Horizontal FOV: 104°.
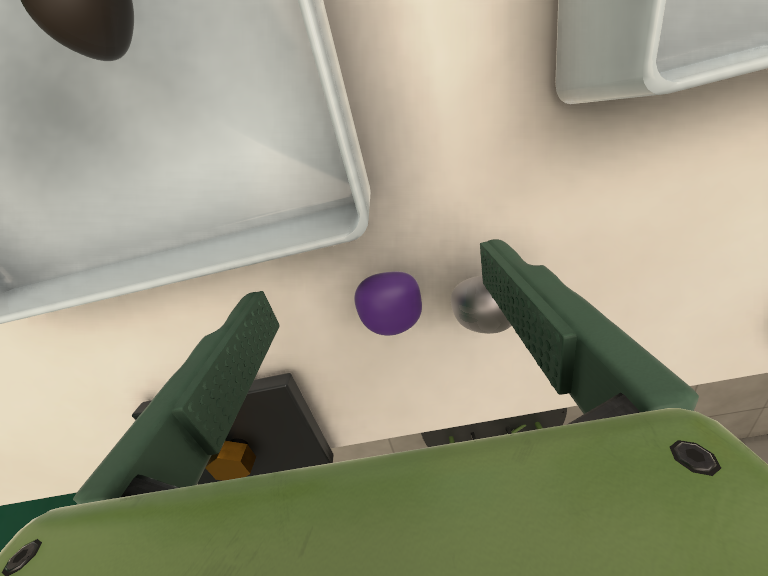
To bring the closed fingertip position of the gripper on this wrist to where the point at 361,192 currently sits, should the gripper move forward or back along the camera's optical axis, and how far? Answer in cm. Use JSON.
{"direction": "back", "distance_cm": 3.1}

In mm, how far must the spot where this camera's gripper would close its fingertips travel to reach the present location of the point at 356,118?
88

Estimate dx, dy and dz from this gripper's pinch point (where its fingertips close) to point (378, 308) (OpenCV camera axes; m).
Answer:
(0.002, 0.011, 0.010)

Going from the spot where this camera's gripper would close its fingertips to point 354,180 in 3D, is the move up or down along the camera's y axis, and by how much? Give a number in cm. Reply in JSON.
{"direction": "up", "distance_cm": 4.0}

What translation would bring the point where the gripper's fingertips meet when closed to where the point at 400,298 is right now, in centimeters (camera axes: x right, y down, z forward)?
(1.4, 0.6, 0.9)

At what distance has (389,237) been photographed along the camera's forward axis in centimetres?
18.6

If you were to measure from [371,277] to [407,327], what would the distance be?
34 millimetres

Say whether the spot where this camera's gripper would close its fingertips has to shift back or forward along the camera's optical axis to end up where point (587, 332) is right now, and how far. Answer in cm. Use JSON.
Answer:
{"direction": "back", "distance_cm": 7.3}

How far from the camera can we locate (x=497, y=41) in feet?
0.461

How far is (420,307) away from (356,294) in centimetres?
3.6

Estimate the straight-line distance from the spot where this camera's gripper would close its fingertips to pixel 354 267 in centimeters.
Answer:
5.2

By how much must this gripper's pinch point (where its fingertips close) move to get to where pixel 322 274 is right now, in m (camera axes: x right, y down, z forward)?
(-0.035, -0.008, 0.050)

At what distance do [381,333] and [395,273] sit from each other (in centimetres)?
3.5

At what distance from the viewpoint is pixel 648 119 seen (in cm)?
15.8

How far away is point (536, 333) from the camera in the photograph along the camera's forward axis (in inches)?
3.64

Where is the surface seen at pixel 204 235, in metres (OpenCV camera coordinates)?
(-0.106, -0.031, 0.177)

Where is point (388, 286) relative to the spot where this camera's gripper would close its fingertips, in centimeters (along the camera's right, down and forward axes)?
(0.8, 0.0, 0.9)

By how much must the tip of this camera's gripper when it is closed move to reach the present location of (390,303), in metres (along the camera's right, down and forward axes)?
(0.009, 0.009, 0.009)

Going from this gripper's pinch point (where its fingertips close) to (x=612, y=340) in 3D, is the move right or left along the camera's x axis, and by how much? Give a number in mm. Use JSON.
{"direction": "right", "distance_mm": 59}

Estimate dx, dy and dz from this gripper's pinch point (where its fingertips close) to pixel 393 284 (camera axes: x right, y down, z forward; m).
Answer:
(0.010, -0.001, 0.009)
